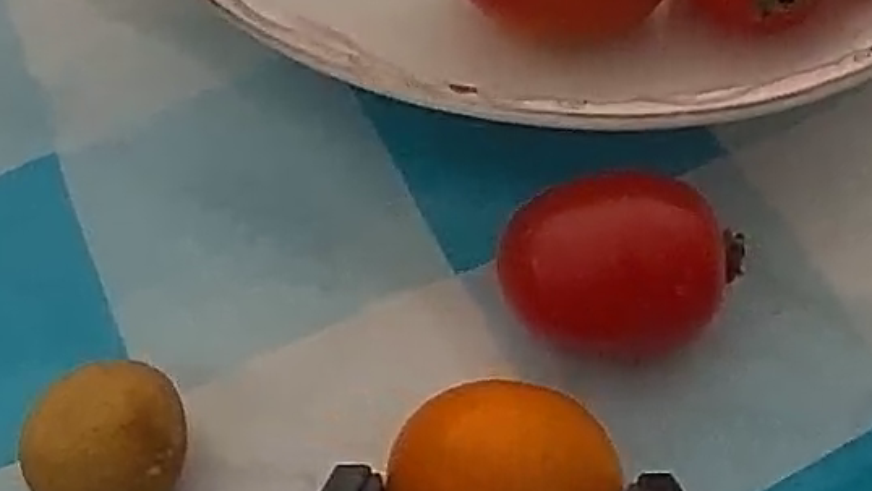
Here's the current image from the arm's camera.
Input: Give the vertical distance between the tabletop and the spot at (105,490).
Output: about 18 mm
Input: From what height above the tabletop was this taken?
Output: about 181 mm
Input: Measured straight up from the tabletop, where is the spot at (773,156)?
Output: about 0 mm
